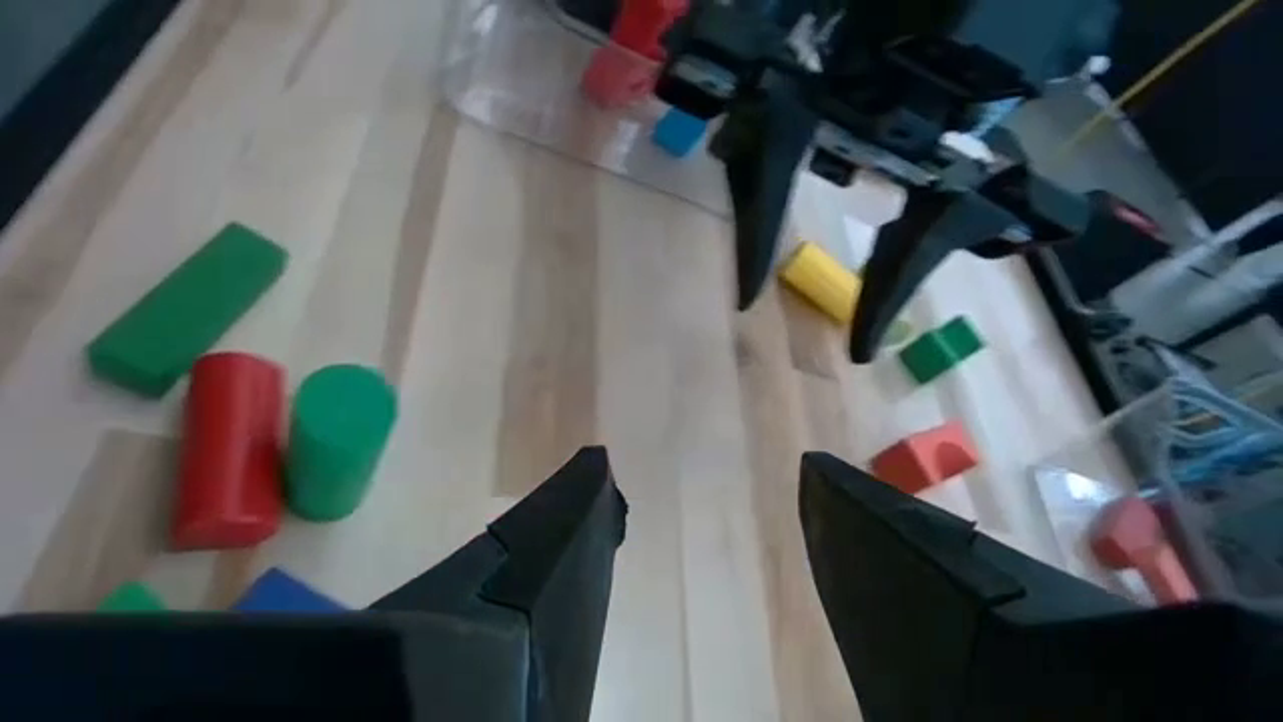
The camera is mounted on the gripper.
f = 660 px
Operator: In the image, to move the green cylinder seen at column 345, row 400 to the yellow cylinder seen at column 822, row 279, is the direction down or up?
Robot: up
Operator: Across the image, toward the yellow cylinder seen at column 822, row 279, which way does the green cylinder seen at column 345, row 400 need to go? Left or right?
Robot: right
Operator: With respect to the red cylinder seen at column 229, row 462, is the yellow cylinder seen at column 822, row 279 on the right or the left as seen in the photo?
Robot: right
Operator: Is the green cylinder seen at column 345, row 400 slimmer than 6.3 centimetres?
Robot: yes
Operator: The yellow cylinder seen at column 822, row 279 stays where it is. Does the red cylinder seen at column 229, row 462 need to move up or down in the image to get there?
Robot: up
